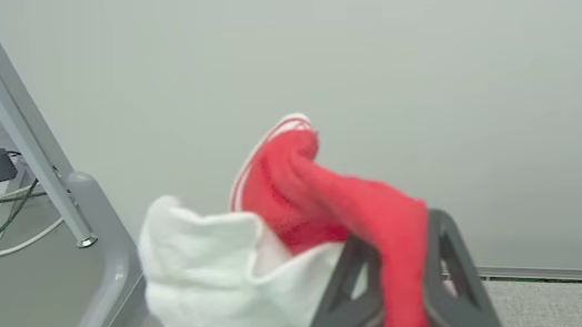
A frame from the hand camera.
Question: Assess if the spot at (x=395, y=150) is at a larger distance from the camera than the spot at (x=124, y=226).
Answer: No.

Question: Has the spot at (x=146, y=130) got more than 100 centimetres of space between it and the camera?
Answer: No.

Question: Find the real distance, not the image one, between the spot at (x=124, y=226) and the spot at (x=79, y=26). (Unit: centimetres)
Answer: 32.5

